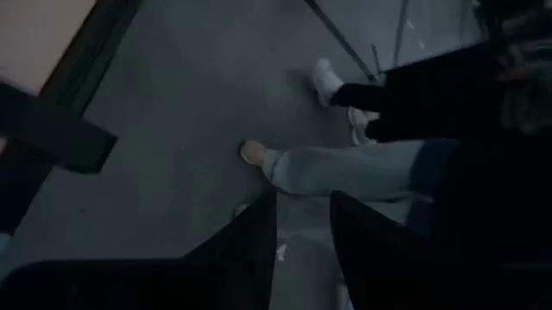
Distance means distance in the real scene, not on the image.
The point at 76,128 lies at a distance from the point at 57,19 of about 6 cm.
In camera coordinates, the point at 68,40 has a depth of 17 cm.
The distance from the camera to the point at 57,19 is 16 cm.
